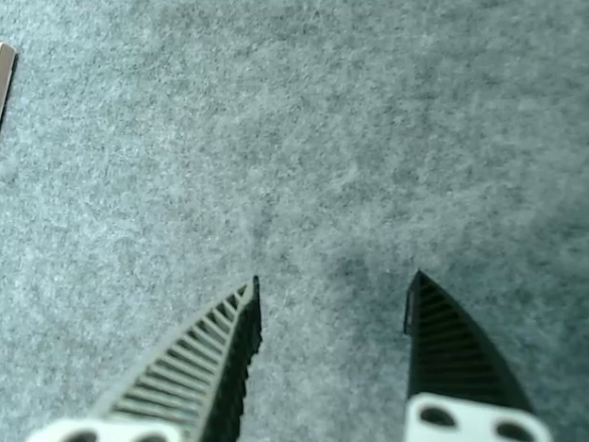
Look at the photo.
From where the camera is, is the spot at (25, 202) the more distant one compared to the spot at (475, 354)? Yes
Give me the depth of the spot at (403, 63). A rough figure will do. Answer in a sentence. It's 150 millimetres away.
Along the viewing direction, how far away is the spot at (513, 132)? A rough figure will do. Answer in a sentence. It's 132 millimetres away.
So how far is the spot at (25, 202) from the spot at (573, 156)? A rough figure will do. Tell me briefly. Estimated: 243 millimetres.
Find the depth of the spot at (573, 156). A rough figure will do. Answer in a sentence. That's 125 millimetres.
